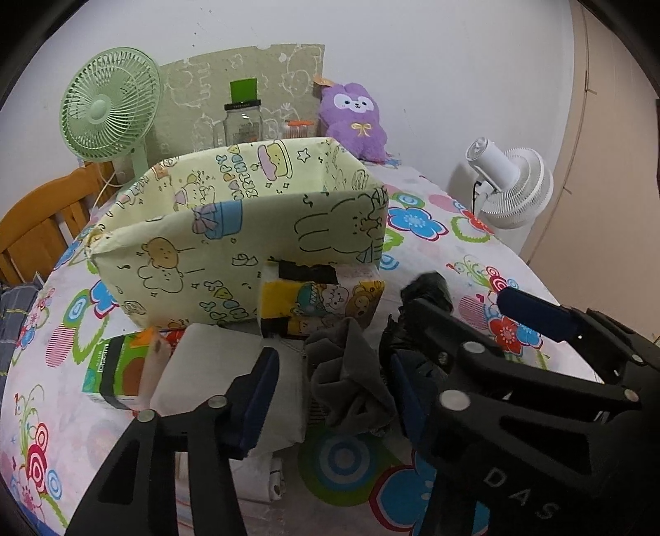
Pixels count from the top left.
Out of the crumpled grey cloth at (351,379) and the white folded pack at (198,371), closest to the camera is the crumpled grey cloth.
Out of the cartoon tissue pack at (322,301) and the purple plush at (355,120), closest to the camera is the cartoon tissue pack.
Out of the pale yellow cartoon box at (248,231) and the surface at (545,343), closest to the camera is the pale yellow cartoon box at (248,231).
Out of the surface at (171,104) and the surface at (499,318), closest to the camera is the surface at (499,318).
Out of the surface at (251,402) and the surface at (449,144), closest to the camera is the surface at (251,402).
